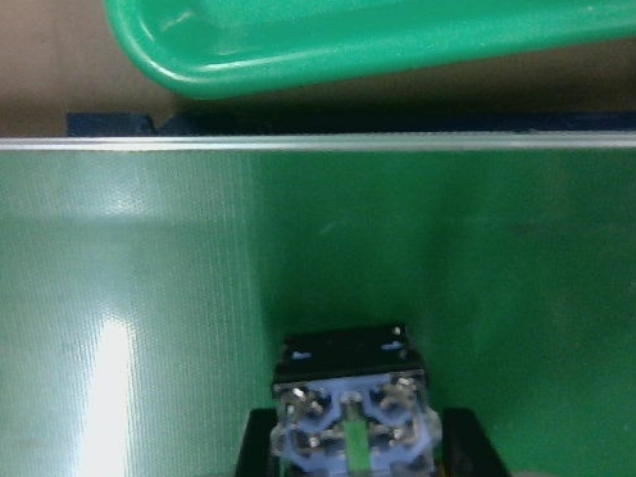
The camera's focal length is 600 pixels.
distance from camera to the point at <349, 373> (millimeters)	134
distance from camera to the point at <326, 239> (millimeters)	146
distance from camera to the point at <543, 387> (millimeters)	154
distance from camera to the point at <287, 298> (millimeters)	150
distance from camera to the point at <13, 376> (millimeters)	157
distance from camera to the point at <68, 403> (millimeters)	159
